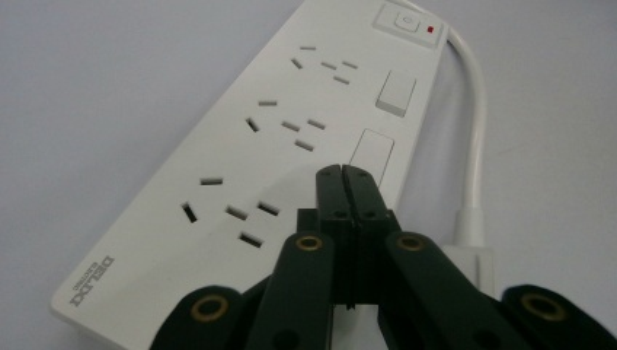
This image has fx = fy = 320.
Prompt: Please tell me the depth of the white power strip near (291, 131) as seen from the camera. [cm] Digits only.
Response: 13.0

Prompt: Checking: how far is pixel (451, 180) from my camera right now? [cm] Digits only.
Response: 15.8

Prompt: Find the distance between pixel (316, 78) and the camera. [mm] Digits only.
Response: 149

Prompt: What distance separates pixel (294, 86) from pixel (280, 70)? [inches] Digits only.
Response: 0.5

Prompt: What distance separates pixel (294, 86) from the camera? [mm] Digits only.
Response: 144

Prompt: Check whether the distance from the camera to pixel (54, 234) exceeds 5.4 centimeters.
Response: Yes

